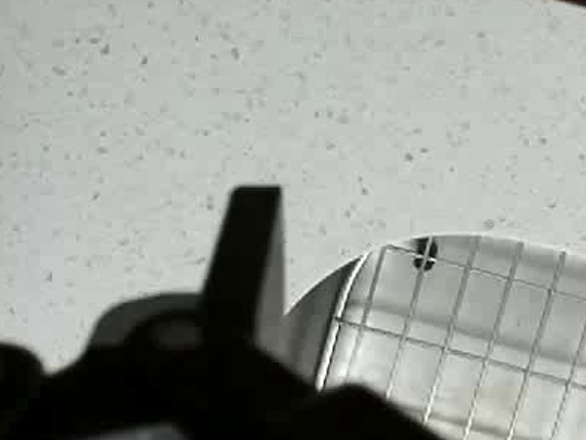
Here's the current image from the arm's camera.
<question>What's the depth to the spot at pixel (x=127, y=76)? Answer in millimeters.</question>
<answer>I'd say 460 millimeters.</answer>
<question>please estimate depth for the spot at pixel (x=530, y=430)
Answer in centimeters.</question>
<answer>Maybe 50.0 centimeters.</answer>
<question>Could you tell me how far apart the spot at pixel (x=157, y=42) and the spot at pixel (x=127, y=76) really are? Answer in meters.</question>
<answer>approx 0.019 meters</answer>
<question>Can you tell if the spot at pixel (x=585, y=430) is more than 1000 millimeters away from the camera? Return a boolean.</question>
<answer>False</answer>
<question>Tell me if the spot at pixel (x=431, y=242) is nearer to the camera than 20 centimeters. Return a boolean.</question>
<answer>False</answer>
